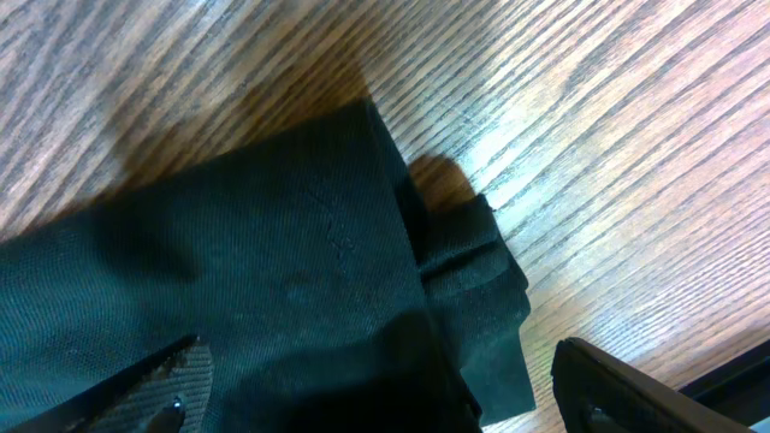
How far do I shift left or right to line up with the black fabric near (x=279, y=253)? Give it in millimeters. Left: 29 millimetres
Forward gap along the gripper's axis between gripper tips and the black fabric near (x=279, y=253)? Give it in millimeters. 24 millimetres
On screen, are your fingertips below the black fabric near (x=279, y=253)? Yes
